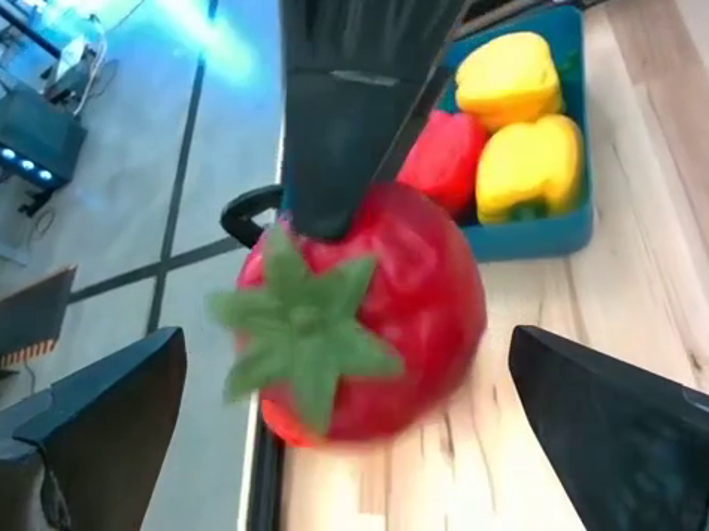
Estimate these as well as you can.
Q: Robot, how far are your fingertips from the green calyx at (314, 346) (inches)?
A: 0.4 in.
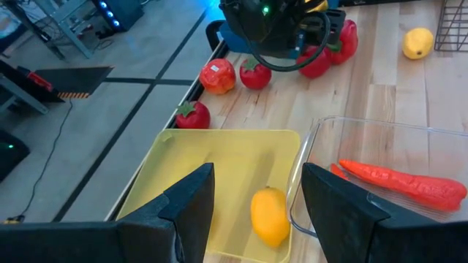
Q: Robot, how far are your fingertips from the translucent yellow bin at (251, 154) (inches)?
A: 12.5 in.
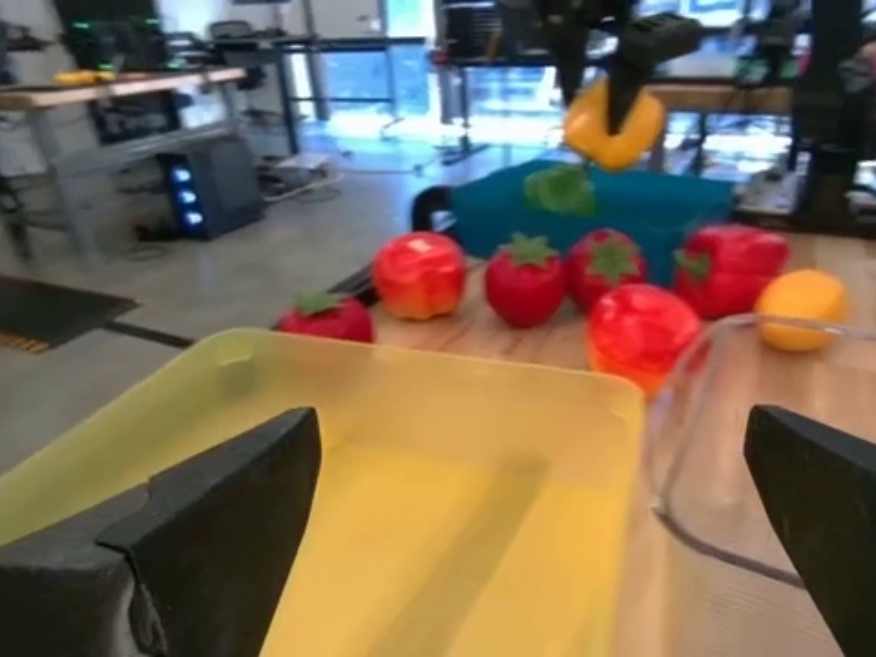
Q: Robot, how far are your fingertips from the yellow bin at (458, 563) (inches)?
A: 7.7 in.
